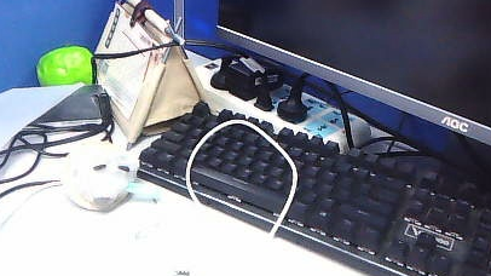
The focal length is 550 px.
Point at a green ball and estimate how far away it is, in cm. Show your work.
Pixel: (62, 65)
Endpoints: (36, 67), (90, 64)
Size in pixels = √((90 - 36)² + (67 - 64)²) = 54 px
True size ≈ 7.3 cm
Distance from the camera = focal length × true size / size in pixels = 550 × 7.3 / 54 = 74.4 cm
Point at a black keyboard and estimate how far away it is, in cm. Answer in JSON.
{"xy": [420, 228], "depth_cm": 52.1}
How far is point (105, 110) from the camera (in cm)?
72.6
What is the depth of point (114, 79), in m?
0.75
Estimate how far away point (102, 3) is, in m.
0.84
